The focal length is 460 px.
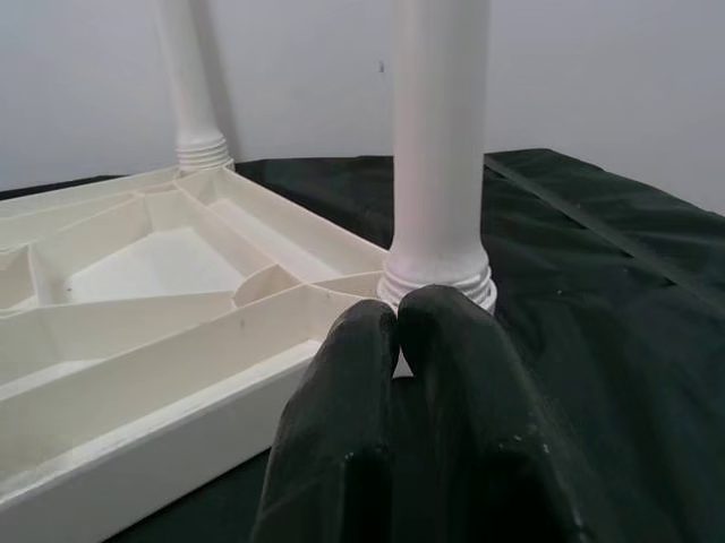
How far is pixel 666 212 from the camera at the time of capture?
0.335 meters

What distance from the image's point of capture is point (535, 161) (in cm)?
45.7

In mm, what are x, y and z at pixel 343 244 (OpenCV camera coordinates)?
(-10, -10, 241)

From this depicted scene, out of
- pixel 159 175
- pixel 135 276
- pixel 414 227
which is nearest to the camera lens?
pixel 414 227

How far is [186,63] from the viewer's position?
1.384 ft

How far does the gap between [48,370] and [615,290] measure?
0.907 feet

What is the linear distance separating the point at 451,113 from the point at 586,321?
130 millimetres

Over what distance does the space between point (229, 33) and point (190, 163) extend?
0.123m

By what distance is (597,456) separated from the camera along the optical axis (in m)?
0.154

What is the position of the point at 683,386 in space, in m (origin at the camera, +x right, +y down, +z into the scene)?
(0.128, 0.049, 0.182)

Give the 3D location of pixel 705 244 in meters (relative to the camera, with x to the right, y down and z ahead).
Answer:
(0.214, -0.012, 0.286)

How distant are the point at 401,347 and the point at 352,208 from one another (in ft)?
0.875

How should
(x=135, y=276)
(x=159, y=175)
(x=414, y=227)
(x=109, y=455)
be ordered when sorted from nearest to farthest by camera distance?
(x=109, y=455) → (x=414, y=227) → (x=135, y=276) → (x=159, y=175)

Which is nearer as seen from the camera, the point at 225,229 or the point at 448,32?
the point at 448,32

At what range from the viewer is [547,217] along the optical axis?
13.11 inches

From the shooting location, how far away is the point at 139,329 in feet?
0.724

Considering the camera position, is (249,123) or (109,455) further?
(249,123)

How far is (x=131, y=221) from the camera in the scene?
340mm

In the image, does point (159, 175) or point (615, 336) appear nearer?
point (615, 336)

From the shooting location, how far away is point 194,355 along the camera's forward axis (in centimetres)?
19.3

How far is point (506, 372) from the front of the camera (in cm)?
6.3

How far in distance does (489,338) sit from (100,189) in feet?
1.291

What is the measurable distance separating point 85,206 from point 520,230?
0.331m
